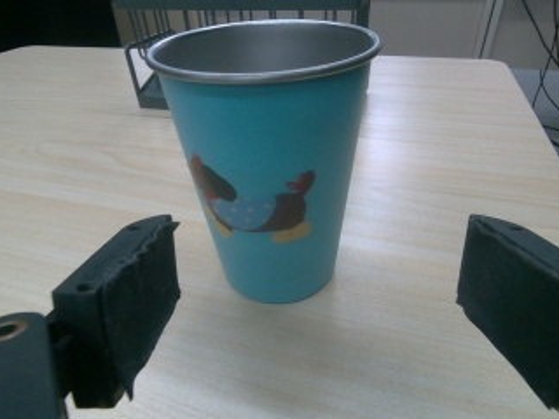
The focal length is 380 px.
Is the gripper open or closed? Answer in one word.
Open
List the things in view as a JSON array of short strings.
["cup", "table", "wire rack", "gripper fingers", "cables"]
Could you check which is nearer to the camera, the cup seen at (x=268, y=157) or the surface at (x=411, y=32)? Answer in JSON.
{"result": "cup seen at (x=268, y=157)"}
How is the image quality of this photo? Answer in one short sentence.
The photo is slightly soft and grainy, but the main objects are easy to make out.
